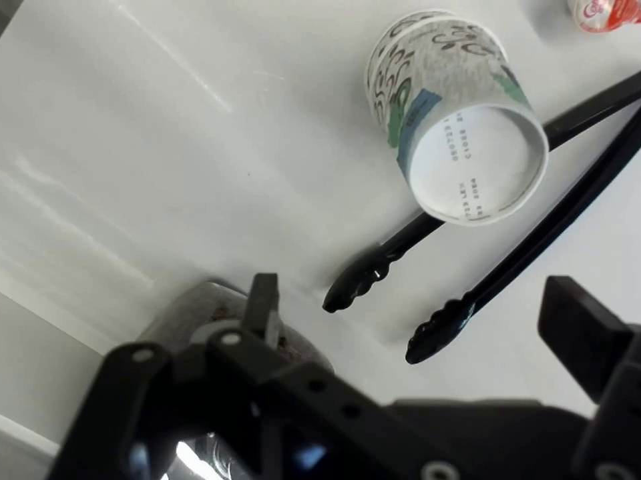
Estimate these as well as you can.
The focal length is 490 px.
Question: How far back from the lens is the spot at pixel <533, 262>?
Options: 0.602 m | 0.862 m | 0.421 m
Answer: 0.421 m

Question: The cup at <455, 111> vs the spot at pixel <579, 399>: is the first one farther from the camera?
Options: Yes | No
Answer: No

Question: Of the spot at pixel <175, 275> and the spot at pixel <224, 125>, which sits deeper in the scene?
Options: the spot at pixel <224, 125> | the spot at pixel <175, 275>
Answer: the spot at pixel <175, 275>

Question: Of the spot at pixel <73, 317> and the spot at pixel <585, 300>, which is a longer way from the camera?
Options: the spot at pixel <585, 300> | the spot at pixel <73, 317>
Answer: the spot at pixel <73, 317>

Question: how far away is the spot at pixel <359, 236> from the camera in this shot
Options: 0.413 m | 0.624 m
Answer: 0.413 m

